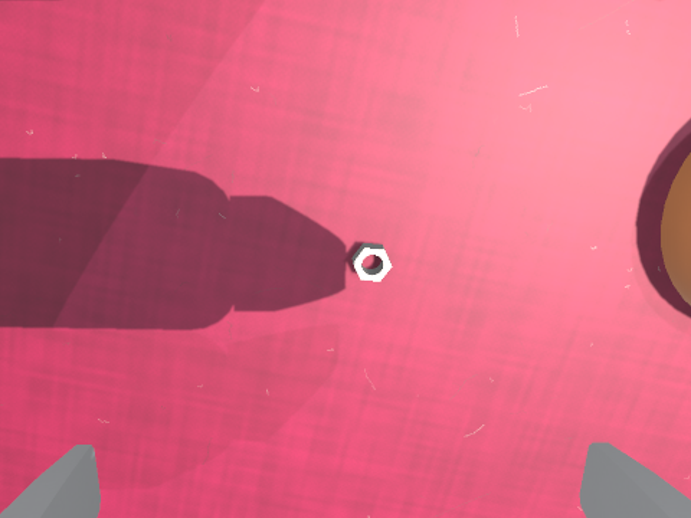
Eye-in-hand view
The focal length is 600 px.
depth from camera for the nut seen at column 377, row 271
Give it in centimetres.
Maybe 23 centimetres.
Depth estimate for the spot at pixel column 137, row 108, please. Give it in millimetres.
Looks like 211 millimetres.
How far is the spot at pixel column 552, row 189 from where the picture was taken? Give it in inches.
Its depth is about 9 inches.
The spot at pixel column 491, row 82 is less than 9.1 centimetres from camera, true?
no
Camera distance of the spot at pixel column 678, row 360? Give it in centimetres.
I'd say 25 centimetres.
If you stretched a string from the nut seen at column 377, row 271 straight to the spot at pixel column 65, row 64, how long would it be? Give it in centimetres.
They're about 14 centimetres apart.
